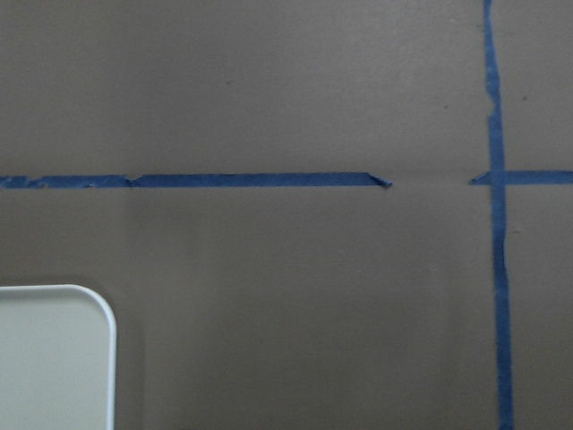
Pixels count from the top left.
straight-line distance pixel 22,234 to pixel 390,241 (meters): 0.278
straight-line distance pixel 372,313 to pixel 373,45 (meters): 0.198
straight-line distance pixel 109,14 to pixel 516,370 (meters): 0.403
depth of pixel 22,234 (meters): 0.317
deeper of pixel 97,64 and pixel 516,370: pixel 97,64
